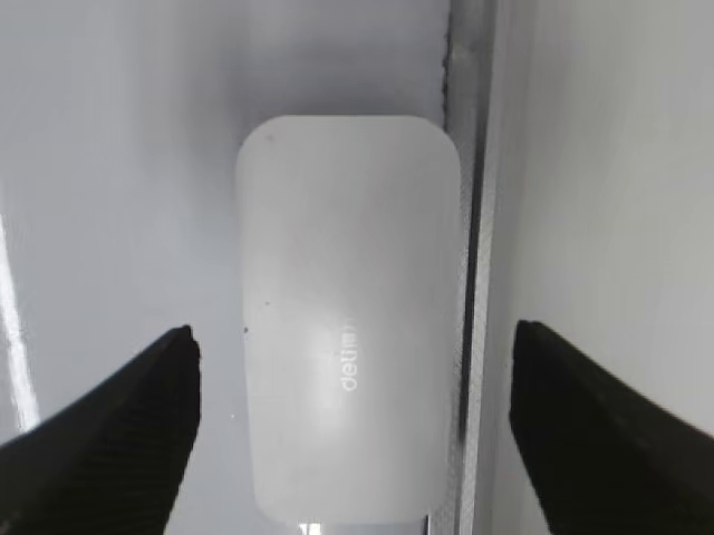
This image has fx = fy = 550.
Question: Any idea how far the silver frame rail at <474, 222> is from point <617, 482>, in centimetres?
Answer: 12.2 centimetres

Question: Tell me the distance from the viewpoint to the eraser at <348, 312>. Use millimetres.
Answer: 163 millimetres

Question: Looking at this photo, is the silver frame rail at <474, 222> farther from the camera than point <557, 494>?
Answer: yep

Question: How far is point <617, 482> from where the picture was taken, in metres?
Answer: 0.077 metres

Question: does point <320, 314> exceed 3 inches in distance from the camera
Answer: yep

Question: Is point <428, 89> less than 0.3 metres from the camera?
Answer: yep

